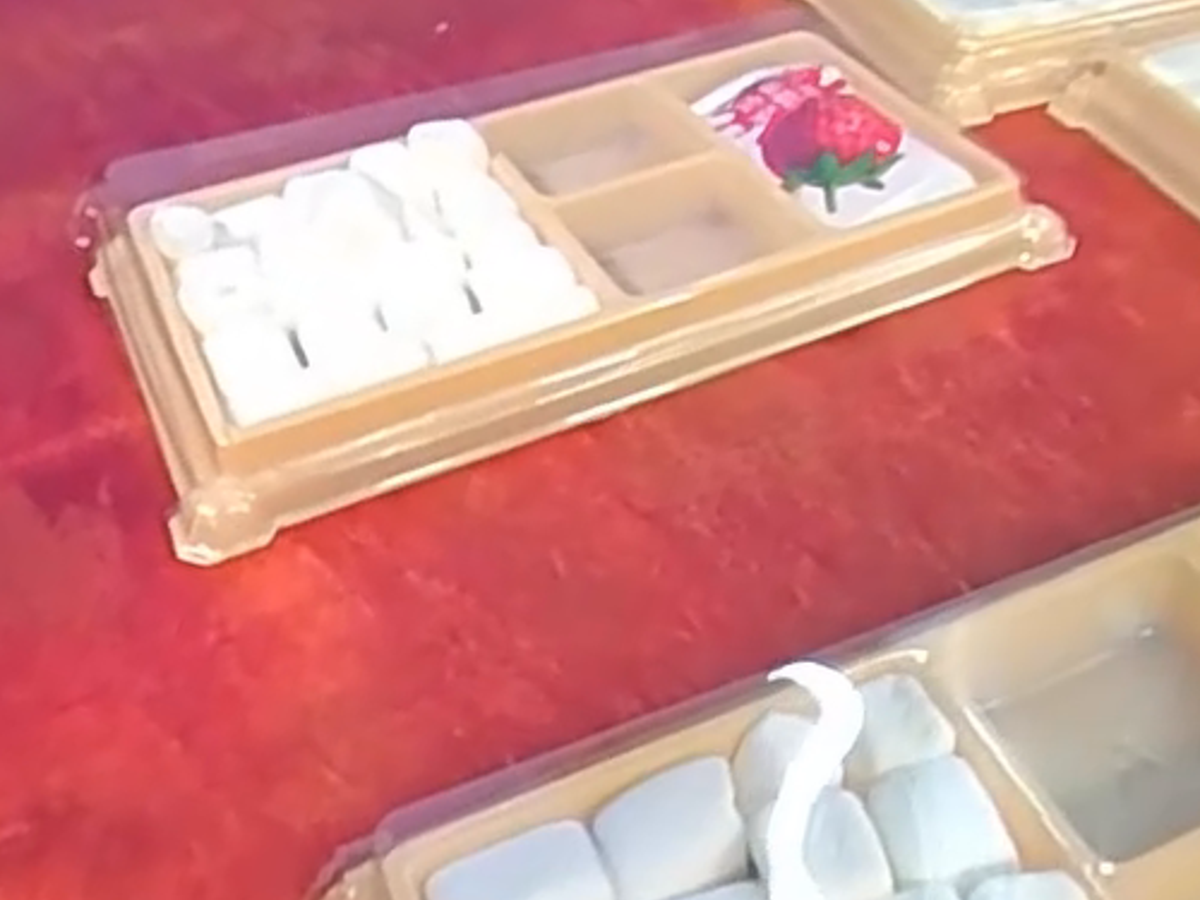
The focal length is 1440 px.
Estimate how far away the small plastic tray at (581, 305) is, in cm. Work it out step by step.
Edges: (173, 549), (1070, 229)
True size: about 15.2 cm
Size in the image = sqrt((1070 - 173)^2 + (549 - 229)^2) = 952 px
Depth = focal length * true size / size in the image = 1440 * 15.2 / 952 = 23.0 cm
